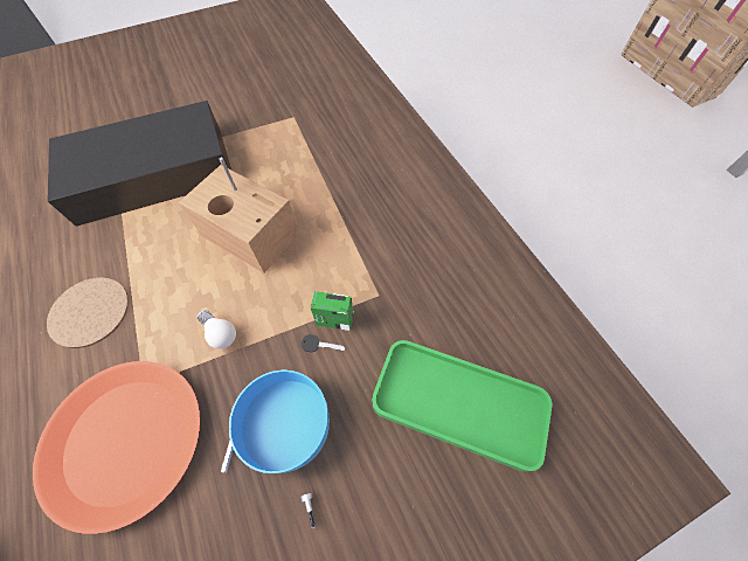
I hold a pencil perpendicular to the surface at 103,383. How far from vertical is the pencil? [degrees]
31 deg
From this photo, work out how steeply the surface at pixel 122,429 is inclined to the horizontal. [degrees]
0 deg
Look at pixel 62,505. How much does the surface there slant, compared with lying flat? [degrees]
31 deg
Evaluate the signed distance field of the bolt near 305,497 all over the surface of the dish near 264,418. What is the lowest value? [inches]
1 in
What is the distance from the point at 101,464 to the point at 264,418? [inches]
7 in
